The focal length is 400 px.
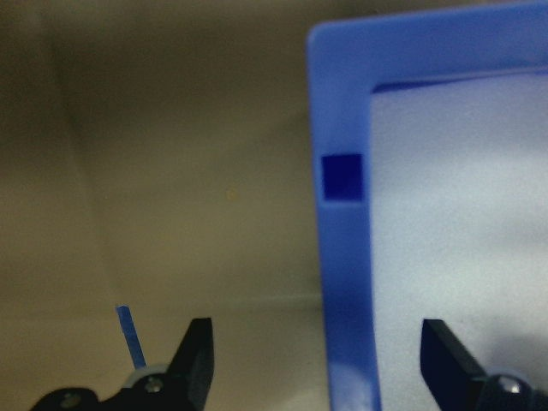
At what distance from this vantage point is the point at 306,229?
234 millimetres

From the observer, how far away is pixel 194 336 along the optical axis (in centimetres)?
13.0

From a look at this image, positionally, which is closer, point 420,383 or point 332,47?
point 332,47

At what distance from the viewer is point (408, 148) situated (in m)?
0.195

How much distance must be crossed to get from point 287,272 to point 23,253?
0.185 m

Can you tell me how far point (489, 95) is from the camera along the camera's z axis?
0.182 m

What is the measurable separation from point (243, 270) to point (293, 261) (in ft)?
0.106

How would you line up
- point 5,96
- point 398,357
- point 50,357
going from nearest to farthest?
1. point 398,357
2. point 5,96
3. point 50,357

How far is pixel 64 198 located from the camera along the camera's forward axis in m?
0.256

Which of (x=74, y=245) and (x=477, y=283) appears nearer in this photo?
(x=477, y=283)

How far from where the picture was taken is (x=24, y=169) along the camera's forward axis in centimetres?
25.5

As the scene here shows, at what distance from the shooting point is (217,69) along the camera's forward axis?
0.713ft

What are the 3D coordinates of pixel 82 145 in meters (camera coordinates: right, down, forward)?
(-0.120, -0.037, 0.243)

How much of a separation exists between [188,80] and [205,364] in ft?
0.505

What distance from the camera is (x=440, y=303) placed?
0.209m

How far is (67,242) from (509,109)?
0.271 metres

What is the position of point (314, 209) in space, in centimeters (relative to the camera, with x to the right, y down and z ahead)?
(2.1, 0.2, 22.9)

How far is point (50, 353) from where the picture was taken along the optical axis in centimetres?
29.5

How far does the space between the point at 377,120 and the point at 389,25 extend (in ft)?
0.407

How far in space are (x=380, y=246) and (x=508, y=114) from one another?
86mm

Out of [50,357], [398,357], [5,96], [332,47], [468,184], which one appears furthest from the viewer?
[50,357]

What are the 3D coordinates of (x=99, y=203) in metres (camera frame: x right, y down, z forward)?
(-0.113, -0.002, 0.253)
